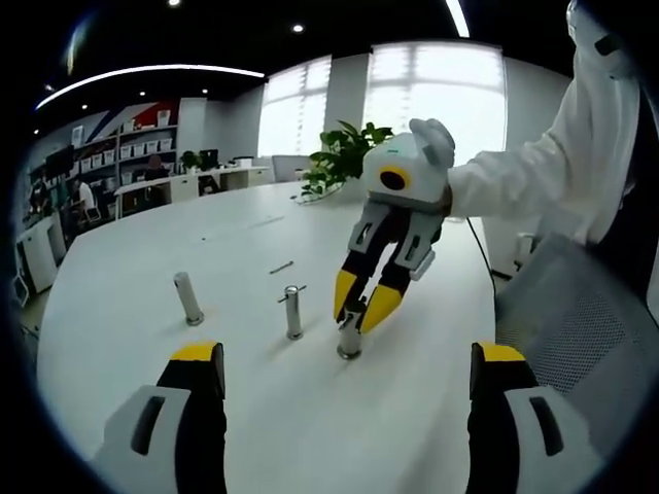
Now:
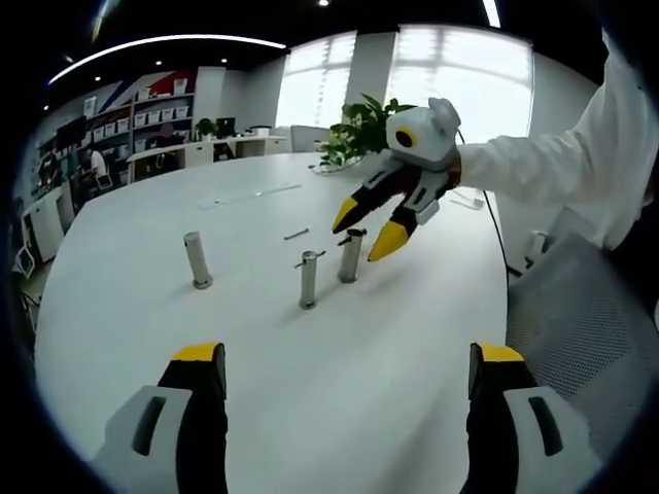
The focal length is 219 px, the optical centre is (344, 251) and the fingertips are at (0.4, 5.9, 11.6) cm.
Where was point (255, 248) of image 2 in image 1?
[242, 283]
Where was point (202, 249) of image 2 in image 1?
[191, 288]
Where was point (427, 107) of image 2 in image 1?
[410, 131]
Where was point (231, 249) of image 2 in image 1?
[219, 286]
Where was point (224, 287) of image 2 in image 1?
[216, 322]
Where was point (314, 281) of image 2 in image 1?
[298, 314]
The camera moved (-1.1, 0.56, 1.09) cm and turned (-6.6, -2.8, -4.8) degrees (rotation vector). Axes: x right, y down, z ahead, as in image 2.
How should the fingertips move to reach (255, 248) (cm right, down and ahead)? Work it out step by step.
Same point in image 1: (242, 283)
Lens distortion: small
Without the rotation = (242, 283) rotated by (6.6, 2.8, 4.8) degrees = (254, 249)
Parallax in x = 254 - 255 = -1 px, too small to triangulate
Depth ≈ 30.6 cm
Right of the camera ≈ -13.1 cm
Down from the camera ≈ -0.4 cm
Offset = (right, down, depth) - fingertips = (-13.1, -0.4, 30.6) - (0.4, 5.9, 11.6) = (-13.5, -6.3, 19.0) cm
Would closing now pinch that exact spot? no
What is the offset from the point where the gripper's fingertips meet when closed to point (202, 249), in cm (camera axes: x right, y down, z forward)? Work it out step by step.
Same point in image 1: (191, 288)
Lens distortion: too large to triangulate
Depth ≈ 20.7 cm
Right of the camera ≈ -15.9 cm
Down from the camera ≈ -0.2 cm
Offset = (right, down, depth) - fingertips = (-15.9, -0.2, 20.7) - (0.4, 5.9, 11.6) = (-16.3, -6.1, 9.1) cm
Would closing now pinch that exact spot? no
